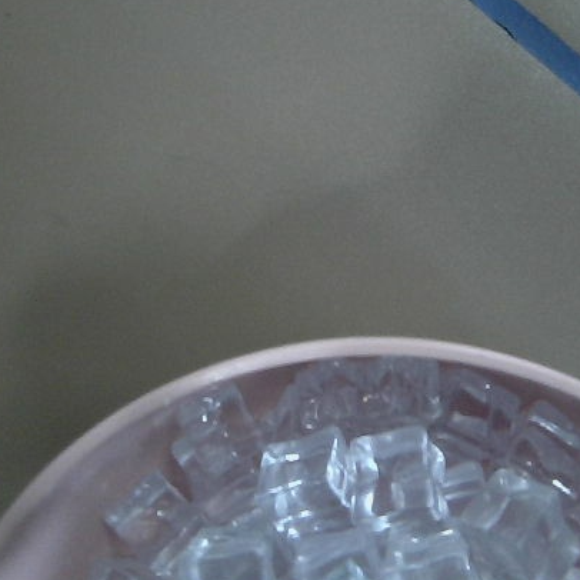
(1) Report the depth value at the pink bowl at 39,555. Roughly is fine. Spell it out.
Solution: seventeen centimetres
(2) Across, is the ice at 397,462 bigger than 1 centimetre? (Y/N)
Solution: Y
